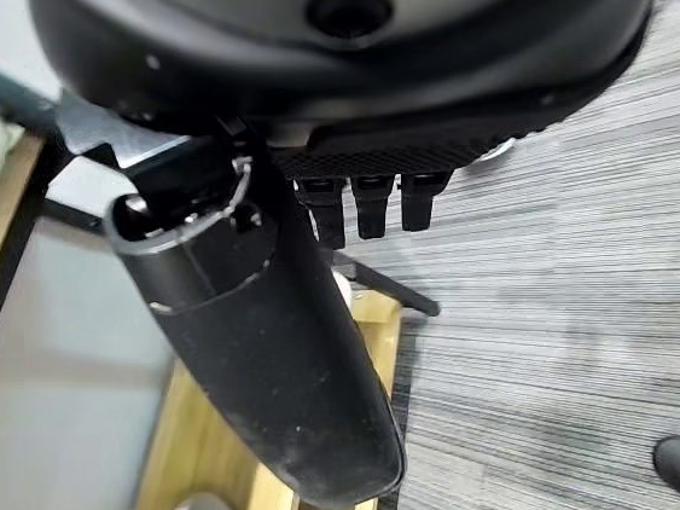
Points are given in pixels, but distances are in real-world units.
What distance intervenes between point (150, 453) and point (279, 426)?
0.589 m

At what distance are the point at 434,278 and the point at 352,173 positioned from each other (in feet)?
2.273

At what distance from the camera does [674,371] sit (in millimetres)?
484

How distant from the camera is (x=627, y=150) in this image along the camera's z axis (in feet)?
1.959

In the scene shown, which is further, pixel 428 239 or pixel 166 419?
pixel 428 239

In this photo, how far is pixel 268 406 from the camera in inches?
3.17

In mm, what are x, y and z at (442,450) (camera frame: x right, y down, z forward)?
(181, 344, 633)

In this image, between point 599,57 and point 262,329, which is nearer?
point 599,57

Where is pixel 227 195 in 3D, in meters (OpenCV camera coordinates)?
(-0.020, -0.010, 0.063)

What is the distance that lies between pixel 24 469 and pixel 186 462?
0.199 meters

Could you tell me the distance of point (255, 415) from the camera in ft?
0.267

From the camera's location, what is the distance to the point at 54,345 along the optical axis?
0.475 metres

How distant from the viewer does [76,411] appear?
1.596 ft

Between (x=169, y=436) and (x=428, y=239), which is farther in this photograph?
(x=428, y=239)

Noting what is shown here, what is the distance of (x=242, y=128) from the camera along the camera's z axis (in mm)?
59

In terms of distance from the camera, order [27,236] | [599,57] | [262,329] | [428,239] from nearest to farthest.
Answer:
[599,57]
[262,329]
[27,236]
[428,239]

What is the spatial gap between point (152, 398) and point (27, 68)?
1.495 feet

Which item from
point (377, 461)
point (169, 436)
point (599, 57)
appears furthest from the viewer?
point (169, 436)

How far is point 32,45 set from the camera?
1.065ft

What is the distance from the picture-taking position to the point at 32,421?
0.450 meters

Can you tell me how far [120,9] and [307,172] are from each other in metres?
0.039

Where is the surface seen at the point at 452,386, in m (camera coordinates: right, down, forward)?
(0.203, 0.237, 0.656)

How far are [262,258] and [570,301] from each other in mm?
641
